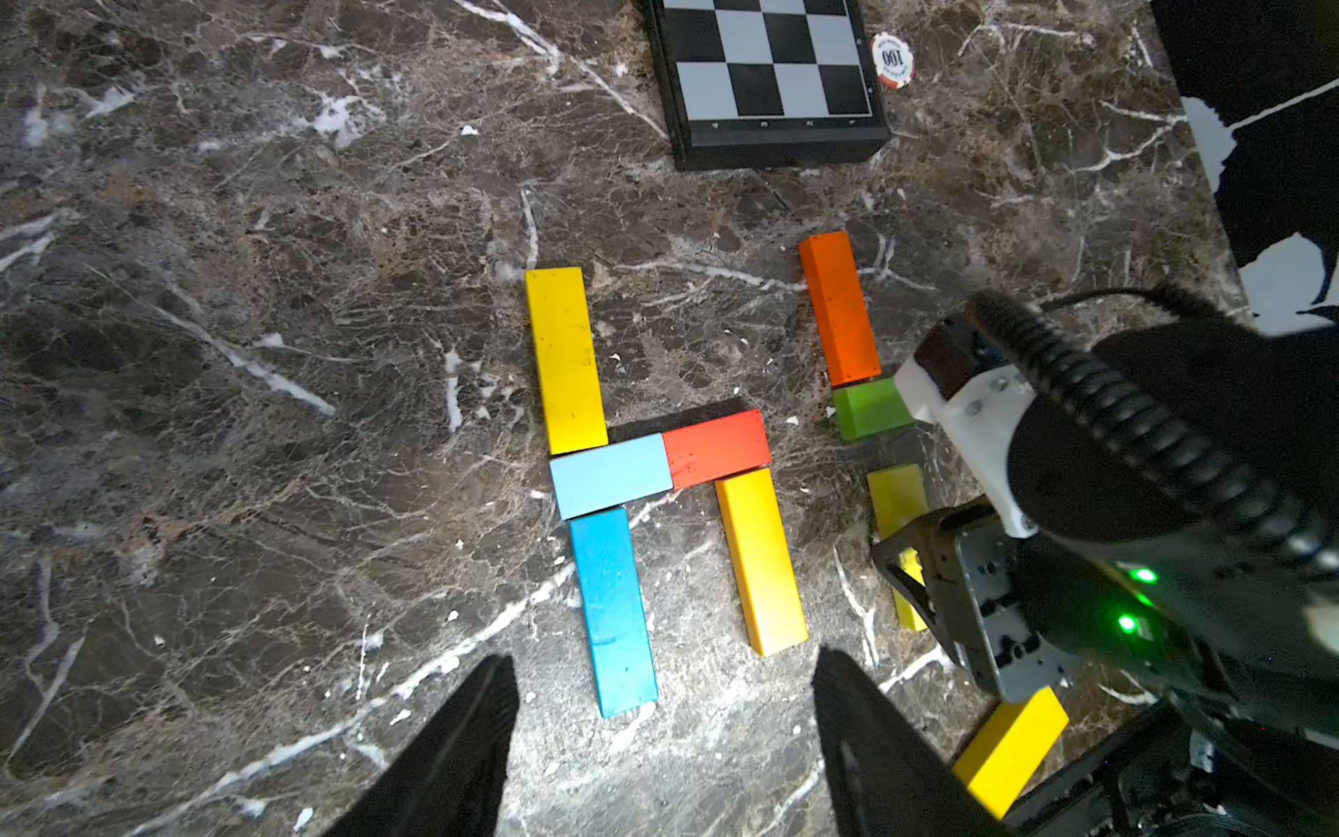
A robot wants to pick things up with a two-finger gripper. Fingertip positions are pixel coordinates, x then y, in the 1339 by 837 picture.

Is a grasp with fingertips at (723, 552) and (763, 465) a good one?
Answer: No

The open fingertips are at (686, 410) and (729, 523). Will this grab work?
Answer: No

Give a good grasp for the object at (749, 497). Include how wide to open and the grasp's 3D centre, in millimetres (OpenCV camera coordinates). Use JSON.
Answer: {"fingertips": [[634, 405], [663, 525]], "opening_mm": 64, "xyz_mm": [-6, 30, 258]}

